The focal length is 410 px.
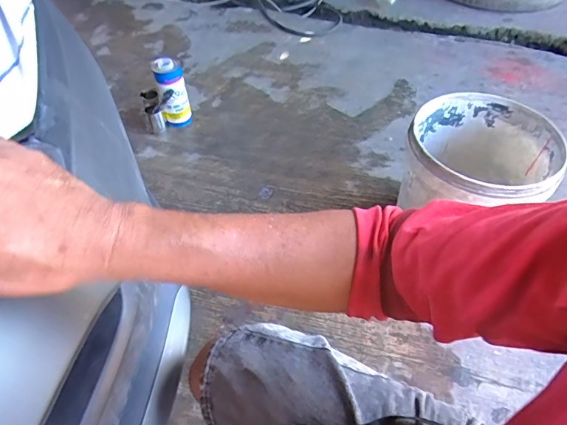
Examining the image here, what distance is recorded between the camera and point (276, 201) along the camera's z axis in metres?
1.136

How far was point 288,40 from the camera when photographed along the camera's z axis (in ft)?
5.533

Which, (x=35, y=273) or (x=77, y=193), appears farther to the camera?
(x=77, y=193)

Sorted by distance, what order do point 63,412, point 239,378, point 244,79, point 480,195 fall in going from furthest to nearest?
1. point 244,79
2. point 480,195
3. point 239,378
4. point 63,412

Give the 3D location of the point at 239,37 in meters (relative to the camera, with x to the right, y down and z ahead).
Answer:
(-0.177, -0.706, 1.667)

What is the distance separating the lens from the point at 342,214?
35.2 cm

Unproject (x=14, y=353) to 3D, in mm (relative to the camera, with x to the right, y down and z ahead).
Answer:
(-204, 107, 313)

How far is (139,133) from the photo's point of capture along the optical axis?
4.240 feet

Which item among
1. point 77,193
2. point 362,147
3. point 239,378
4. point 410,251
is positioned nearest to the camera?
point 77,193

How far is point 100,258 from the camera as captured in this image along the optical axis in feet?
0.858

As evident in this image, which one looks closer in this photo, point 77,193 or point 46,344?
point 77,193

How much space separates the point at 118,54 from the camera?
5.242 ft

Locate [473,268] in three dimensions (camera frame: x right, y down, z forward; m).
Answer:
(0.127, 0.037, 0.277)

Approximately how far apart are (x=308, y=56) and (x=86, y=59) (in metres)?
1.161

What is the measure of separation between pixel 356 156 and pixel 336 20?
0.872 meters

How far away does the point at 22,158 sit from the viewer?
26.3cm

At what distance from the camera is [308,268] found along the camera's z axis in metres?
0.322

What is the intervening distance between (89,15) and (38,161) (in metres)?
1.931

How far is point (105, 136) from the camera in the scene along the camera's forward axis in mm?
493

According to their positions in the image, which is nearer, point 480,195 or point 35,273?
point 35,273

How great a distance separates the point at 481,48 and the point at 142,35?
1370mm

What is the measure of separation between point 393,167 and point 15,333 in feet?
3.578

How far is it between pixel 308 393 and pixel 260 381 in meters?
0.067
